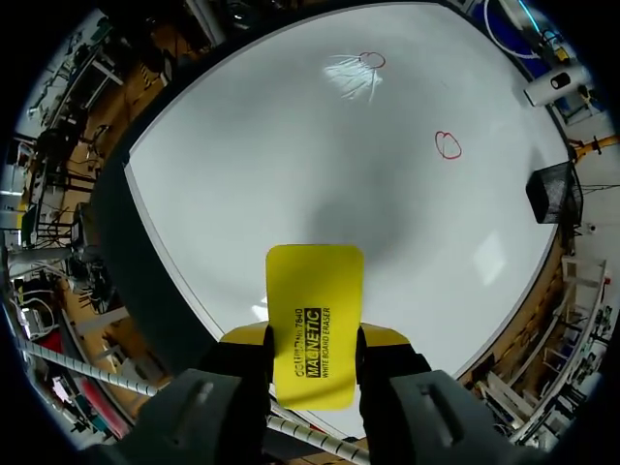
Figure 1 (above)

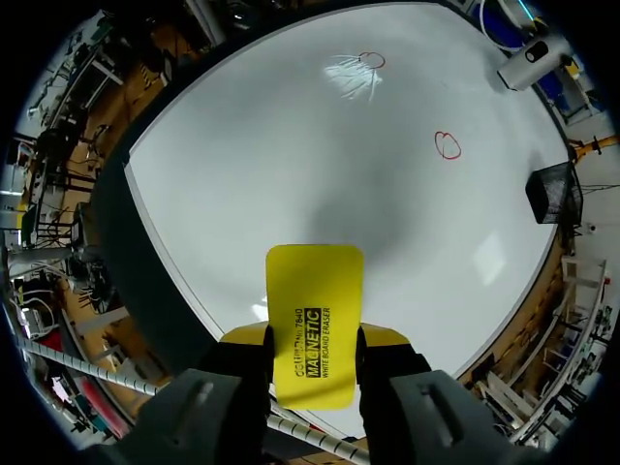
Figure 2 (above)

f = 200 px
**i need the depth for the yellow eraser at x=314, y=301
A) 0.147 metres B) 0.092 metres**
B) 0.092 metres

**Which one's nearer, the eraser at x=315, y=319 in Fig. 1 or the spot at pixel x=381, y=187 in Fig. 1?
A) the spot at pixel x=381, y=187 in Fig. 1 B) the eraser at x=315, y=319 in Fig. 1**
B) the eraser at x=315, y=319 in Fig. 1

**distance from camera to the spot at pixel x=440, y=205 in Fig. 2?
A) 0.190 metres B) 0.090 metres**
A) 0.190 metres

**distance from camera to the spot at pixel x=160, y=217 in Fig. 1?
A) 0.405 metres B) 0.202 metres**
B) 0.202 metres

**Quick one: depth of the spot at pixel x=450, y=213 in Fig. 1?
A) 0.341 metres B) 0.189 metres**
B) 0.189 metres

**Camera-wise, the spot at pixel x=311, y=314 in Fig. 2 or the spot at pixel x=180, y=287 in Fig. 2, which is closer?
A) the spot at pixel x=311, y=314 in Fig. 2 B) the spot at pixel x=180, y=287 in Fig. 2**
A) the spot at pixel x=311, y=314 in Fig. 2

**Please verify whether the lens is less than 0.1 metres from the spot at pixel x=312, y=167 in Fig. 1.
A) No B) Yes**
A) No

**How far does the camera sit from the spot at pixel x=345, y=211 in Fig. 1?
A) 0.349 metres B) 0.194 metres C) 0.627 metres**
B) 0.194 metres

